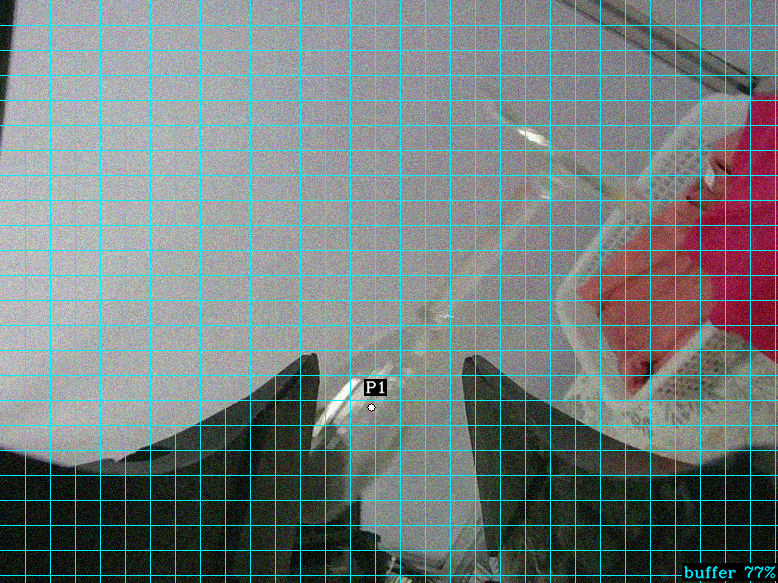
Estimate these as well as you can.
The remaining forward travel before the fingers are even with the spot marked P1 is 13 millimetres.
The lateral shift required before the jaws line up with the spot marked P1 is 9 millimetres left.
